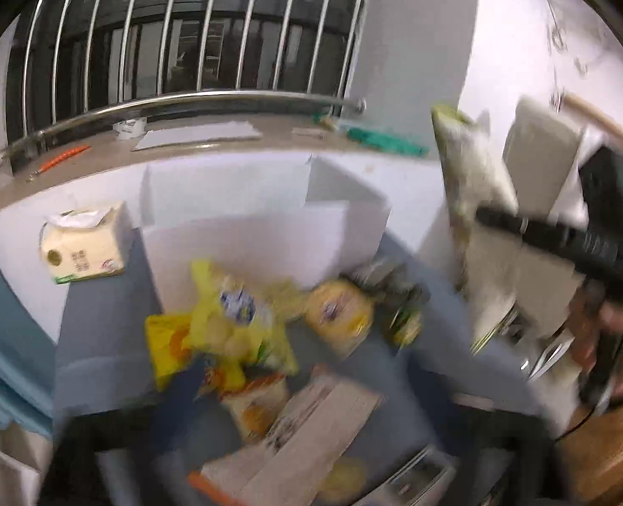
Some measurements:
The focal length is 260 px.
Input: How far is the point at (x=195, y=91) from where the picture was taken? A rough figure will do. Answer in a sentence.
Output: Seen from the camera, the point at (x=195, y=91) lies at a depth of 63 centimetres.
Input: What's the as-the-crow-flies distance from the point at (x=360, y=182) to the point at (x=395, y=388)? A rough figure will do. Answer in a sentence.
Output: The direct distance between the point at (x=360, y=182) and the point at (x=395, y=388) works out to 27 centimetres.
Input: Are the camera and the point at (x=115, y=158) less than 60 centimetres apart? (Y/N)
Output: Y
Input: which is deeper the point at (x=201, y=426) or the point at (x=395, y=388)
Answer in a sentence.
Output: Of the point at (x=201, y=426) and the point at (x=395, y=388), the one sitting further away is the point at (x=395, y=388).
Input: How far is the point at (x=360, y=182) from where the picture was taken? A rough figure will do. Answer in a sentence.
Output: The point at (x=360, y=182) has a depth from the camera of 35 centimetres.
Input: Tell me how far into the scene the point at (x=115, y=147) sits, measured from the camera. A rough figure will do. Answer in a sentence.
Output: Looking through the camera, the point at (x=115, y=147) is about 42 centimetres away.
